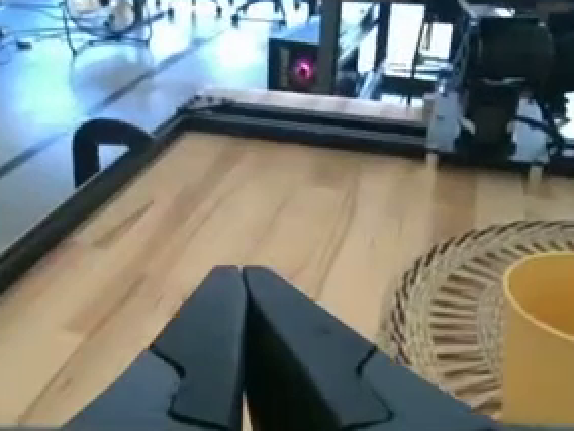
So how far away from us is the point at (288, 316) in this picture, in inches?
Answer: That's 3.4 inches.
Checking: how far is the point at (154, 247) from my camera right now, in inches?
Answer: Around 24.1 inches.
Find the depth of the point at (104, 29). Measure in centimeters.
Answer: Approximately 477.6 centimeters.
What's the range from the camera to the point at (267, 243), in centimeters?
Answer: Estimated at 63.0 centimeters.
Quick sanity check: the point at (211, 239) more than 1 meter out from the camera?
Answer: No
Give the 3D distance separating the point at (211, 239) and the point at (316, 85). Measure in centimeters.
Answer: It comes to 176.6 centimeters.
